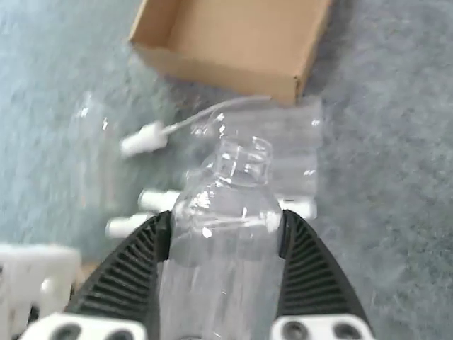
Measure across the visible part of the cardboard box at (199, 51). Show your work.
Physical size ≈ 15.7 cm
Edge pixels: (136, 51), (315, 51)
Size in the image = 315 - 136 = 179 px
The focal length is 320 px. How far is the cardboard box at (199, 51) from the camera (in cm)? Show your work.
Depth = focal length · physical size / size in the image = 320 · 15.7 / 179 = 28.1 cm
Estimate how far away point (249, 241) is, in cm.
12.9
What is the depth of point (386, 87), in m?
0.272
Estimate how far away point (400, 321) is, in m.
0.247
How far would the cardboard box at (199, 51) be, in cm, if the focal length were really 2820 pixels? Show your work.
Depth = focal length · physical size / size in the image = 2820 · 15.7 / 179 = 247.3 cm
